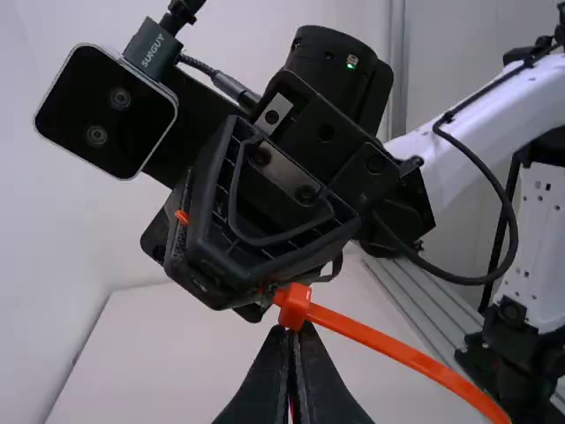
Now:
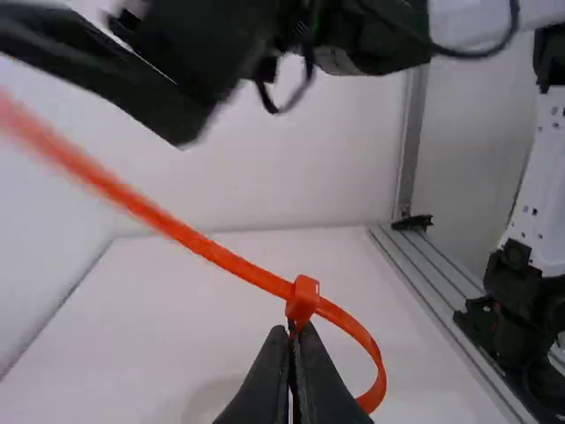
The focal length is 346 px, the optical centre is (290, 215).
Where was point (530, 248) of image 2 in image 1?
[525, 308]
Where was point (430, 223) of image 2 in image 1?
[421, 249]
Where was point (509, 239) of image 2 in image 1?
[504, 296]
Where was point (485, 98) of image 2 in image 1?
hidden
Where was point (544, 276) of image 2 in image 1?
[540, 333]
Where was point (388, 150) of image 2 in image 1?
hidden
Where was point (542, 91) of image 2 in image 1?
[524, 166]
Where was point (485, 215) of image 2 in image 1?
[471, 230]
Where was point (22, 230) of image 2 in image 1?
[23, 311]
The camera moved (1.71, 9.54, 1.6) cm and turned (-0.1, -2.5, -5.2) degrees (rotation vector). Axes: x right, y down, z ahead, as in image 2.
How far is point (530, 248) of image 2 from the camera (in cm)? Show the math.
In image 1: (525, 308)
Lens distortion: small
Without the rotation = (525, 308) rotated by (0.1, 2.5, 5.2) degrees = (538, 332)
Shift in y = 332 - 248 = 84 px
Pixels from centre = 332 - 215 = 117 px
Depth = (focal length · move down - pixels from centre · move ahead) / shift = (346 · 9.54 - 117 · 1.6) / 84 = (3300.84 - 187.2) / 84 = 3113.64 / 84 = 37.1 cm
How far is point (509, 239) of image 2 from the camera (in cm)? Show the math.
In image 1: (504, 296)
Lens distortion: small
Without the rotation = (504, 296) rotated by (0.1, 2.5, 5.2) degrees = (517, 318)
Shift in y = 318 - 239 = 79 px
Pixels from centre = 318 - 215 = 103 px
Depth = (focal length · move down - pixels from centre · move ahead) / shift = (346 · 9.54 - 103 · 1.6) / 79 = (3300.84 - 164.8) / 79 = 3136.04 / 79 = 39.7 cm
